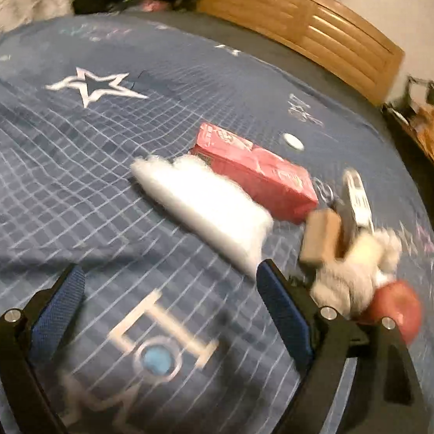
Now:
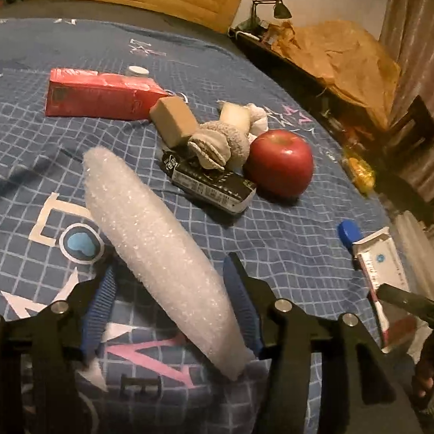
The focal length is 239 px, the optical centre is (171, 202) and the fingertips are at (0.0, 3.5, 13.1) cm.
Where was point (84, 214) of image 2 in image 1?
[175, 330]
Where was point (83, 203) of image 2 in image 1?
[181, 317]
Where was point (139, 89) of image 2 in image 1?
[291, 187]
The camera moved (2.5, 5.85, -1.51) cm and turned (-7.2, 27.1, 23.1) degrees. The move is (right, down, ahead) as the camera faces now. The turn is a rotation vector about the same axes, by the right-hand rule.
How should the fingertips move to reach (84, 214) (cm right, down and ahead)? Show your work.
Match in image 1: (175, 330)
Lens distortion: too large to triangulate
Depth ≈ 15.0 cm
Right of the camera ≈ -5.8 cm
Down from the camera ≈ 0.8 cm
Offset = (right, down, depth) - fingertips = (-5.8, 0.8, 15.0) - (0.0, 3.5, 13.1) = (-5.8, -2.7, 1.9) cm
Between the fingers? no
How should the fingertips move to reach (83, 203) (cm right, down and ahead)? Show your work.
Match in image 1: (181, 317)
Lens distortion: significant, but it mostly cancels in the depth
With the camera's turn undone = (181, 317) rotated by (7.2, -27.1, -23.1) degrees = (108, 297)
Disparity in y = 297 - 203 = 94 px
Pixels from centre = 297 - 202 = 95 px
Depth = (focal length * move down - pixels from centre * move ahead) / disparity = (239 * 5.85 - 95 * (-1.51)) / 94 = (1398.15 - (-143.45)) / 94 = 1541.6 / 94 = 16.4 cm
Right of the camera ≈ -6.3 cm
Down from the camera ≈ 0.0 cm
Offset = (right, down, depth) - fingertips = (-6.3, 0.0, 16.4) - (0.0, 3.5, 13.1) = (-6.3, -3.5, 3.3) cm
Between the fingers? no
